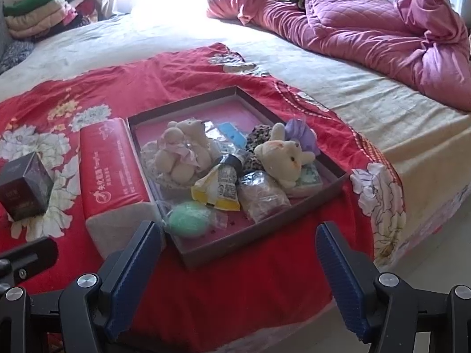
**In a pixel editor, which arrow, right or left, would you hold to drag a marker placed on the green round puff over to the yellow plush?**
right

**Looking from the camera, on which side of the red tissue pack would you find the green round puff, right or left?**
right

**If the cream bear were spun around to face directly toward the yellow plush, which side of the picture would it be facing, left or right?**
right

